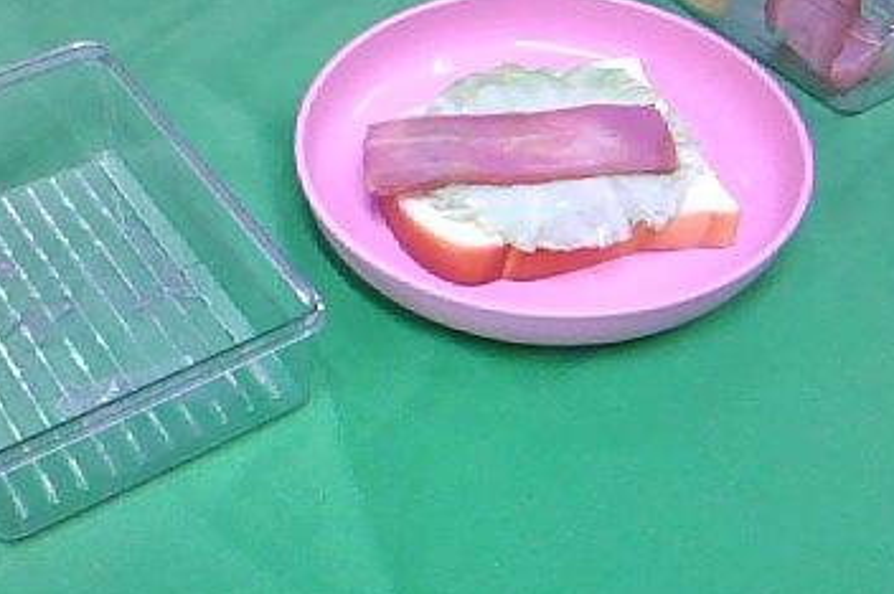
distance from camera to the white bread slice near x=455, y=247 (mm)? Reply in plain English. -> The depth at the white bread slice near x=455, y=247 is 482 millimeters.
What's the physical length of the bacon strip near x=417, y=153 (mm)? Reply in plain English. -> The span of the bacon strip near x=417, y=153 along its longest direction is 124 millimeters.
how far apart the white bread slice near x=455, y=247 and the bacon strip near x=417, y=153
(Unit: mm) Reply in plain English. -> The bacon strip near x=417, y=153 lies at a distance from the white bread slice near x=455, y=247 of about 50 millimeters.
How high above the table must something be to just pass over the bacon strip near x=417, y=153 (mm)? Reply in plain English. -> Measured up from the table, the highest point of the bacon strip near x=417, y=153 is at 36 millimeters.
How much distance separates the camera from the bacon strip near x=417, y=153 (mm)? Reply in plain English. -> The picture puts the bacon strip near x=417, y=153 at a depth of 507 millimeters.
